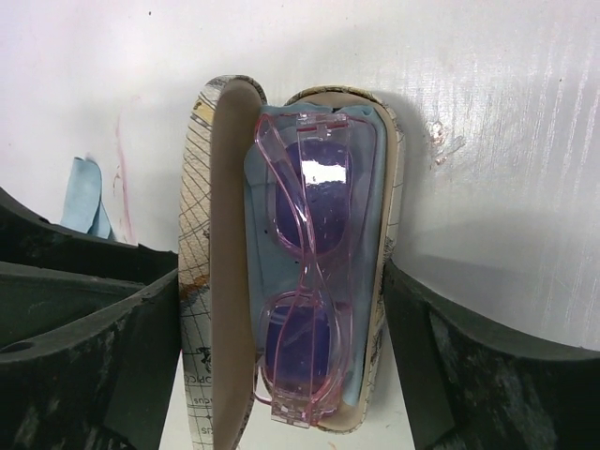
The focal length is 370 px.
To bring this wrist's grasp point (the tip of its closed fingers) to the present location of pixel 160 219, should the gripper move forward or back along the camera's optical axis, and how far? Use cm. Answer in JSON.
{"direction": "forward", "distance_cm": 11.5}

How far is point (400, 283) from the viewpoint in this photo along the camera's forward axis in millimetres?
126

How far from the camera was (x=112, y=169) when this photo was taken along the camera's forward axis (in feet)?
0.958

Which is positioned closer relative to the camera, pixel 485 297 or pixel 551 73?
pixel 551 73

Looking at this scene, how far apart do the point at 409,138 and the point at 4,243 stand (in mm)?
204

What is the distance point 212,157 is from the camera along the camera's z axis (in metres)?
0.111

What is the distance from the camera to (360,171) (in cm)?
12.3

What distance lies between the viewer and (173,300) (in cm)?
12.6

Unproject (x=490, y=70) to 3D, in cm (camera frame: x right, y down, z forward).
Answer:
(6.5, -5.4, 12.7)

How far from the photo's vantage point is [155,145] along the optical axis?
25.2 cm

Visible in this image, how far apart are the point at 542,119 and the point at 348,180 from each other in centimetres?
6.7

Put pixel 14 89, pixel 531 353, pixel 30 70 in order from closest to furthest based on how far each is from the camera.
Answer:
pixel 531 353 < pixel 30 70 < pixel 14 89

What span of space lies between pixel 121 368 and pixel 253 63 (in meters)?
0.155

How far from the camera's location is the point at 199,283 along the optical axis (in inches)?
4.64

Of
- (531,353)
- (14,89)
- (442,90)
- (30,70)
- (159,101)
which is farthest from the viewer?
(14,89)

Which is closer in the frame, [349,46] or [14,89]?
[349,46]

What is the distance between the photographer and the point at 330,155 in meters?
0.123

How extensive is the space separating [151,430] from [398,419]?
0.387 ft

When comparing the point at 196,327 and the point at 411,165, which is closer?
the point at 196,327

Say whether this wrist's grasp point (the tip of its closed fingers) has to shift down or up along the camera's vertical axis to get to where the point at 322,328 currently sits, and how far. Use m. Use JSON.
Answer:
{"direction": "down", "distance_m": 0.019}

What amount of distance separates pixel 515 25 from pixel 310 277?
0.109m

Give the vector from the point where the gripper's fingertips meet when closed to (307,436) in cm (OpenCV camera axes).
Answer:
(0.9, 10.3, 6.5)

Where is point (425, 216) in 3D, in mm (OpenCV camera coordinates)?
(50, -4, 150)

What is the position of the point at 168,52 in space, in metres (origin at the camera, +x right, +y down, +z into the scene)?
(-0.083, -0.108, 0.226)

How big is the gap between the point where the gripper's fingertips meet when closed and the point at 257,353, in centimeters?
3.6

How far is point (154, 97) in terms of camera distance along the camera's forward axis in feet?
0.796

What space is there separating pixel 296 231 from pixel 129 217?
0.206 m
